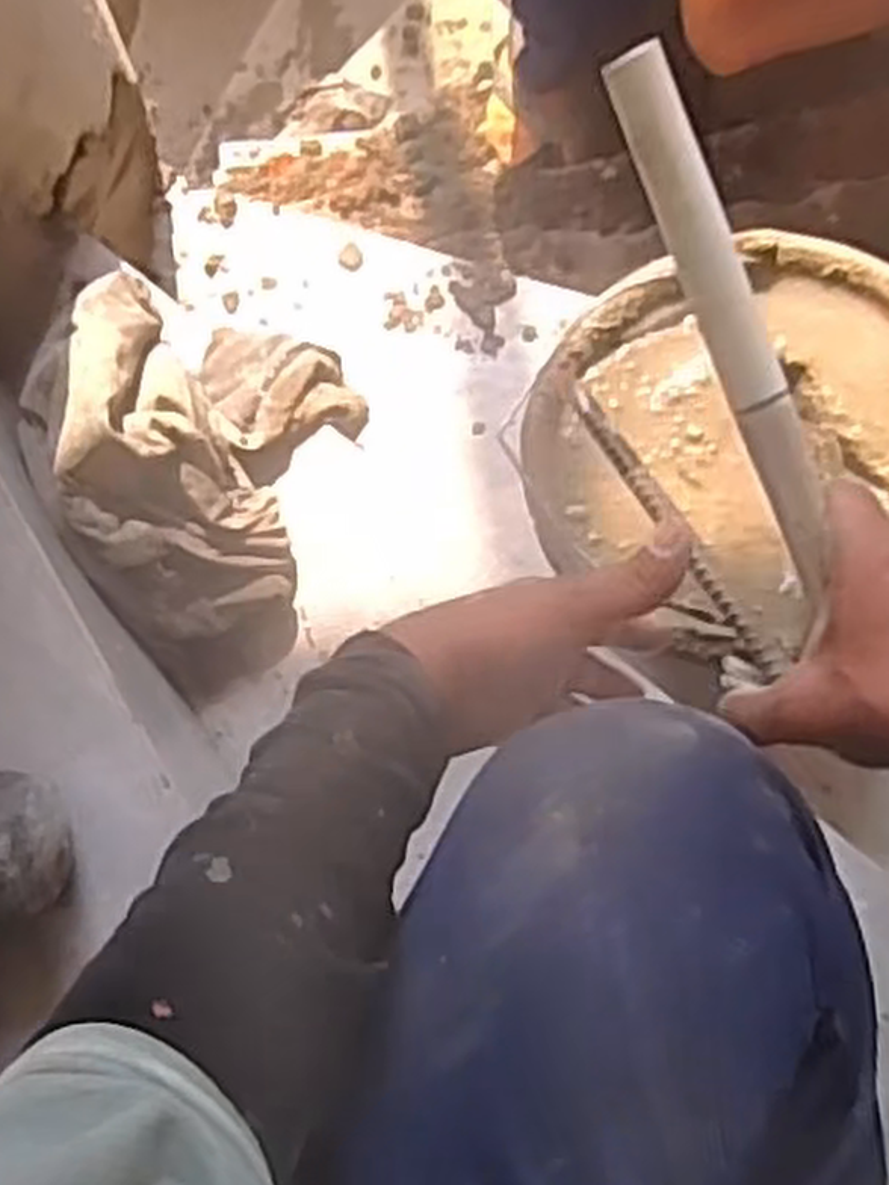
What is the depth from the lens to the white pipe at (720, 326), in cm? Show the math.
Edges: (622, 53), (825, 583)
True size across the view: about 21.4 cm
Apparent size = sqrt((825 - 622)^2 + (583 - 53)^2) = 568 px
Focal length: about 1210 px
Distance from the camera = focal length * true size / apparent size = 1210 * 21.4 / 568 = 45.6 cm
